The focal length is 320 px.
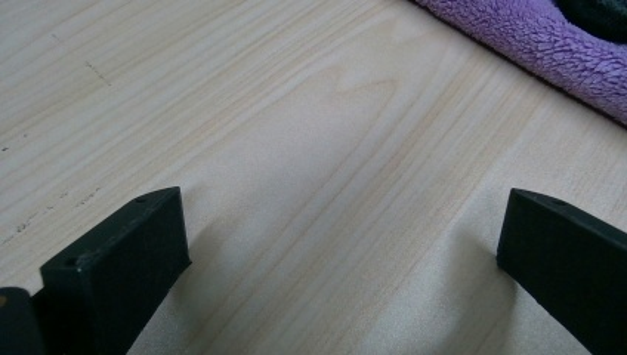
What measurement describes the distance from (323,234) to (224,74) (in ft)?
0.255

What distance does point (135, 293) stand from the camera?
0.067 meters

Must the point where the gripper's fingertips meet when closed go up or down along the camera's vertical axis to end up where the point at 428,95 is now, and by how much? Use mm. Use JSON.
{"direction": "up", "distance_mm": 40}

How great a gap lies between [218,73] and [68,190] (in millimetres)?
69

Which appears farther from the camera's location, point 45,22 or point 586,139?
point 45,22

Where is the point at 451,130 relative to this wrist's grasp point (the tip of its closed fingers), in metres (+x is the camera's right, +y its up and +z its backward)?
(0.042, 0.025, -0.006)

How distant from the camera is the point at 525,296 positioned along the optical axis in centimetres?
9.4

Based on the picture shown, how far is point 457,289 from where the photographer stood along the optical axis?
0.095m

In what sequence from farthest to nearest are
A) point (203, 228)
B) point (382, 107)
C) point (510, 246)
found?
point (382, 107), point (203, 228), point (510, 246)

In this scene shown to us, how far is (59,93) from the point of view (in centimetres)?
12.7

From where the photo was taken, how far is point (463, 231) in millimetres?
102

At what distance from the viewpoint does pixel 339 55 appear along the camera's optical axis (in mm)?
136

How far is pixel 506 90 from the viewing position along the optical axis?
0.419ft

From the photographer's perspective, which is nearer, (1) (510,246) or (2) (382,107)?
(1) (510,246)

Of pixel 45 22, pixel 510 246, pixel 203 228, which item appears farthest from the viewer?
pixel 45 22

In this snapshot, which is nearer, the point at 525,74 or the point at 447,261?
the point at 447,261

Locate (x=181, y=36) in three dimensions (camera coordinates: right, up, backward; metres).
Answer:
(-0.059, 0.063, -0.141)

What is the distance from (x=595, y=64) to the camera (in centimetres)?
11.6

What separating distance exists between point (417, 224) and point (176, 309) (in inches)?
3.05

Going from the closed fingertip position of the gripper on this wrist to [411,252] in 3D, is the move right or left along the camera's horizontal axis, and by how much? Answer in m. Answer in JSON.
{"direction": "right", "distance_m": 0.021}

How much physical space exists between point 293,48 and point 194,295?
10.4 centimetres

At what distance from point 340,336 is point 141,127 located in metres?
0.101

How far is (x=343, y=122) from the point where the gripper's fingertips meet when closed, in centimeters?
2.9

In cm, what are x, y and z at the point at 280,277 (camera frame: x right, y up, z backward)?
(-1.0, -3.0, -9.6)

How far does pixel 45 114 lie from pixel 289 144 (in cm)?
9.5

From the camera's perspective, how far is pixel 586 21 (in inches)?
4.72

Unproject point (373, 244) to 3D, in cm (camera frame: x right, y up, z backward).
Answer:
(1.9, -2.1, -10.1)
